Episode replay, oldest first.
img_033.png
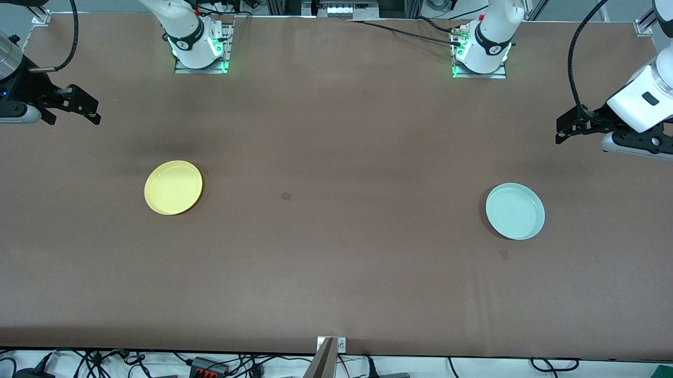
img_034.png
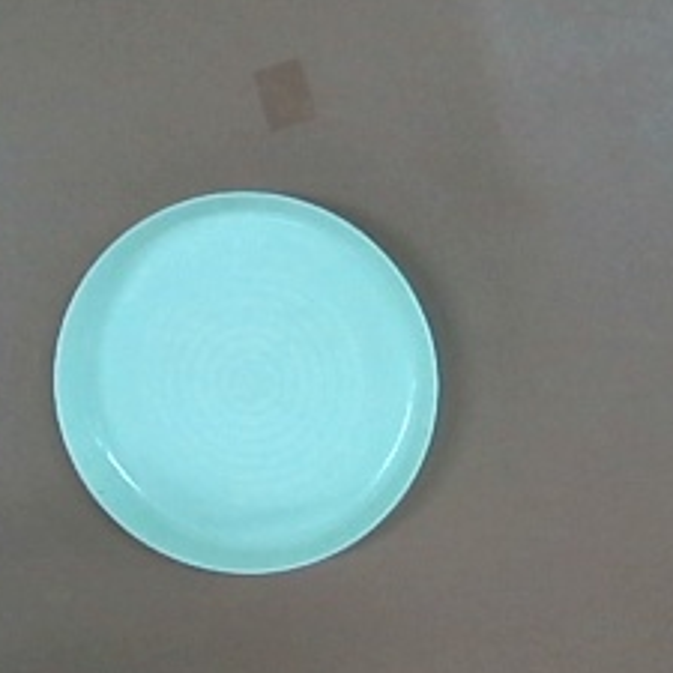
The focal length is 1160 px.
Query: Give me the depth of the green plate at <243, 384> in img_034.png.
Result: It's roughly 57.2 centimeters from the lens.
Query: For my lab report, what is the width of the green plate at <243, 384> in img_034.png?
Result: Just about 18.7 centimeters.
